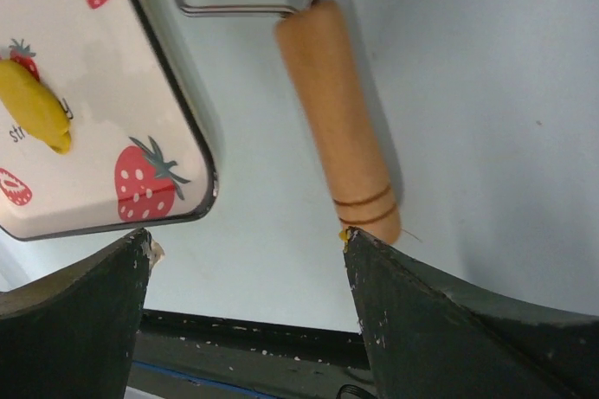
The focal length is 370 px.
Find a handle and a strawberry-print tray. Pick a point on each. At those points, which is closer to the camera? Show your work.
Handle: at (313, 39), depth ≈ 14.6 cm
Strawberry-print tray: at (130, 178), depth ≈ 28.8 cm
Depths: 14.6 < 28.8
Closer: handle
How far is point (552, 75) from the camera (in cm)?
13.6
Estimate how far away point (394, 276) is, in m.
0.10
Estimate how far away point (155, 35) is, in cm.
19.6
